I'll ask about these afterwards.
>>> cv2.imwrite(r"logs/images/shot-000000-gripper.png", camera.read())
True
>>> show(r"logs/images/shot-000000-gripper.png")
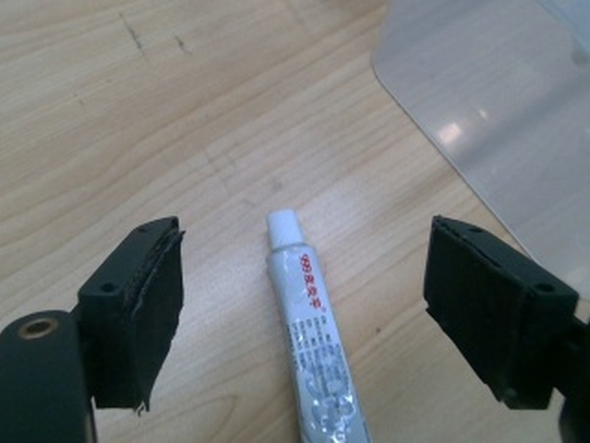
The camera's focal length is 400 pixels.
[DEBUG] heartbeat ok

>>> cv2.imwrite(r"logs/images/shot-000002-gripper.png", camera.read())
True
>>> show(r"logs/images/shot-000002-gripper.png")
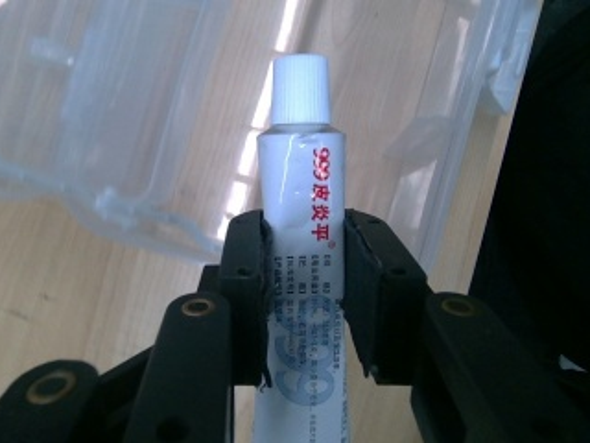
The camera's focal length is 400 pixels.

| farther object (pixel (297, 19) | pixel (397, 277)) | Pixel (297, 19) |
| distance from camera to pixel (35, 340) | 0.290 metres |
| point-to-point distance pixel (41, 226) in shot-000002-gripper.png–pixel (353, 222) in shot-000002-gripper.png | 0.283 metres |
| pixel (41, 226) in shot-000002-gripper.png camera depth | 0.293 metres |
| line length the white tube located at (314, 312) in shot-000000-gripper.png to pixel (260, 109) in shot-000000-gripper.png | 0.110 metres |
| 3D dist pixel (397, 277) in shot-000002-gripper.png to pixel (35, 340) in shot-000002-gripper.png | 0.315 metres |
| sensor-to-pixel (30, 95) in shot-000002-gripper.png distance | 0.297 metres |
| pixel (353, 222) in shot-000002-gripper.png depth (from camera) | 0.104 metres |
